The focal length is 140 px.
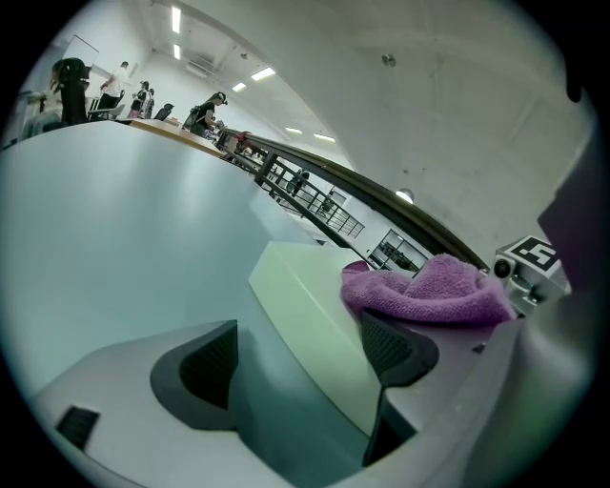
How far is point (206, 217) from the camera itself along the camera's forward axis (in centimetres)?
21.5

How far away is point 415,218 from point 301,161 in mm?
538

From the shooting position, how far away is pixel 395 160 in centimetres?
325.3

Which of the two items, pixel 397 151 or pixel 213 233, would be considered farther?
pixel 397 151

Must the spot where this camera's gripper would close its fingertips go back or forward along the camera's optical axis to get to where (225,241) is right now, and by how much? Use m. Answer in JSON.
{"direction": "forward", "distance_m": 0.092}

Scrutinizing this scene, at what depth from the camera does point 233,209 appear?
1.002ft

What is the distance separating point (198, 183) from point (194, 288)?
30.6 cm

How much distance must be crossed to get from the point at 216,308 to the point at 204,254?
73 millimetres

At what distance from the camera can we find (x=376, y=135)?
108.69 inches

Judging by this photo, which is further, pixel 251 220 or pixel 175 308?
pixel 251 220

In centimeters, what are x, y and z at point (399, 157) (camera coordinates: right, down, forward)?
(253.2, -228.0, 306.6)

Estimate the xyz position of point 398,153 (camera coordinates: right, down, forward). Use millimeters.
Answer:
(2450, -2328, 2974)

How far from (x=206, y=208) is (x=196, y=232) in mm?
86

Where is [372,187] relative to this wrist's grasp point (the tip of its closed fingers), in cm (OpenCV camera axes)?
(21.6, -24.0, 32.1)

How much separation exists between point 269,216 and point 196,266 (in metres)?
0.285

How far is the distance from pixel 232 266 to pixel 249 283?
3.2 cm

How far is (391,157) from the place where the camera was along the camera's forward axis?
10.655 feet

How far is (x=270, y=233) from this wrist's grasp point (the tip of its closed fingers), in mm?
236

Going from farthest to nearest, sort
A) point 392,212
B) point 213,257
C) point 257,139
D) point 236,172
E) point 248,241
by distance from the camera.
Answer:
point 257,139 > point 236,172 > point 392,212 > point 248,241 > point 213,257

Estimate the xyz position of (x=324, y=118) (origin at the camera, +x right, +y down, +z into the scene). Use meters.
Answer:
(0.392, -2.397, 2.231)

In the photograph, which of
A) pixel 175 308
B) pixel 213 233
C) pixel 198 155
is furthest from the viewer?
pixel 198 155

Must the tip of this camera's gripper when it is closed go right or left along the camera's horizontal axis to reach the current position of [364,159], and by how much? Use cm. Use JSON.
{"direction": "right", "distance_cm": 168.4}

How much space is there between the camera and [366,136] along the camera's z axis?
110.19 inches

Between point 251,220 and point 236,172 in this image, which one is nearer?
point 251,220

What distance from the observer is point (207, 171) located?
40.5 cm

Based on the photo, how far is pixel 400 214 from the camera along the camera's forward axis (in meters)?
0.383

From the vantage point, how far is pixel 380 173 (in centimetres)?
399.2
